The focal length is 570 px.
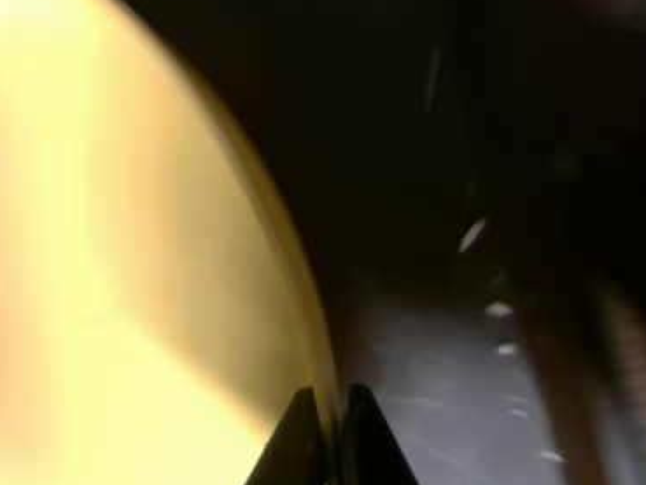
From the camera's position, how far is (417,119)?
0.12 meters

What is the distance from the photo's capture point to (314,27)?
0.12 m

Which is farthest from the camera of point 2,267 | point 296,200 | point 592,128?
point 2,267

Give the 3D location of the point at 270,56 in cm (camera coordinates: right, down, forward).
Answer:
(-1.2, -4.2, 12.9)

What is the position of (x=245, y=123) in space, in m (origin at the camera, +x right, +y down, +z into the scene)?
(-0.018, -0.028, 0.134)

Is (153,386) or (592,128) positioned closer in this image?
(592,128)

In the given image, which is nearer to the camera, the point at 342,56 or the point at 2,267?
the point at 342,56

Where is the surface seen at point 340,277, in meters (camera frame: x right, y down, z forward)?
(0.004, 0.008, 0.132)

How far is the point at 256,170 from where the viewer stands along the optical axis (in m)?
0.14

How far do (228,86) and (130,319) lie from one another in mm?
66

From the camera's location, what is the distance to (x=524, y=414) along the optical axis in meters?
0.12

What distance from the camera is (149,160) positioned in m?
0.14

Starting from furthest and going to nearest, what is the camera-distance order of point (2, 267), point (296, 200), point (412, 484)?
point (2, 267) → point (296, 200) → point (412, 484)

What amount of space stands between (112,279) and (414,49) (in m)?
0.10

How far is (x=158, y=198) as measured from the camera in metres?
0.14

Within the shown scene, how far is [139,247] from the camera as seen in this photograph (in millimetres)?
146

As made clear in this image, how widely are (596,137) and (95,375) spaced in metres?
0.14

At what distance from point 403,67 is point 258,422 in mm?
90

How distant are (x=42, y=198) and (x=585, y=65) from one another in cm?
13.6

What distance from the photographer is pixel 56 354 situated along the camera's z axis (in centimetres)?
15.9

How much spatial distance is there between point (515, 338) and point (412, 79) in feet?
0.20

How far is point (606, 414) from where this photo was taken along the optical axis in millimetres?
118

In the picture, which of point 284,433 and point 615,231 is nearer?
point 284,433
